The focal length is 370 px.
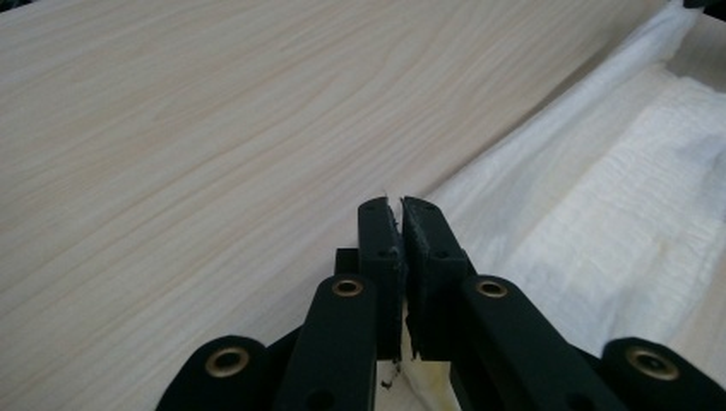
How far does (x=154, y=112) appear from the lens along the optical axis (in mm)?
229

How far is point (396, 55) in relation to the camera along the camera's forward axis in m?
0.271

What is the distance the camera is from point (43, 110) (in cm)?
22.6

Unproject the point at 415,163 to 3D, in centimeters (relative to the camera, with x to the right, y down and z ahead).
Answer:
(3.0, -2.4, 21.5)

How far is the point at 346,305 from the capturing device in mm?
68

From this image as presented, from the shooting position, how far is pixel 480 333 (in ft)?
0.208

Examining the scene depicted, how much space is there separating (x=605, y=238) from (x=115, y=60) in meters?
0.325

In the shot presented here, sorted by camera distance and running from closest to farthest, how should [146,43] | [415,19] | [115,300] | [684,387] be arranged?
[684,387] < [115,300] < [146,43] < [415,19]

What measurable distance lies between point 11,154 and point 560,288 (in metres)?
0.299

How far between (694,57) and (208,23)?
1.242ft

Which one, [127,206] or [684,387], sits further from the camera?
[127,206]

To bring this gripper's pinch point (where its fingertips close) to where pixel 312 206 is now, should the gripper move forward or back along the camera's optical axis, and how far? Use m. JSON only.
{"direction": "forward", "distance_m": 0.082}

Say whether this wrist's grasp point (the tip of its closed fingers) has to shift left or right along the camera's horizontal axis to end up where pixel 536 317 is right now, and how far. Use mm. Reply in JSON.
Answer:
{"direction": "right", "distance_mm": 21}

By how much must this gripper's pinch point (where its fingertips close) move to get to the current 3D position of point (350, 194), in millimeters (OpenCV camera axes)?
(-17, -14, 87)

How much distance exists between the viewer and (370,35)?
0.285 m

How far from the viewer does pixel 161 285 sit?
6.63 inches

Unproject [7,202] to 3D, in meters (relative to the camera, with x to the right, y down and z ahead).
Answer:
(-0.182, -0.001, 0.189)

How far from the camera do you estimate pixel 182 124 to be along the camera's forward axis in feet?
0.736

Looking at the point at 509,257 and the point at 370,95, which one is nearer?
the point at 509,257

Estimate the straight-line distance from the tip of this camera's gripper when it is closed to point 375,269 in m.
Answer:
0.035

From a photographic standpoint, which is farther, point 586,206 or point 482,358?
point 586,206

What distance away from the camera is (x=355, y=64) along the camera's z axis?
263mm

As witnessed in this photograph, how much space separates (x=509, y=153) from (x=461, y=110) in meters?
0.048

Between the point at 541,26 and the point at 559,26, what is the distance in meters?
0.015

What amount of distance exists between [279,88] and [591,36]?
0.251 m

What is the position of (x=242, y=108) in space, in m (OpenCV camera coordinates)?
(-0.076, -0.061, 0.234)

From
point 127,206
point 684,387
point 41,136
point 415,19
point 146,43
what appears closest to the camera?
point 684,387
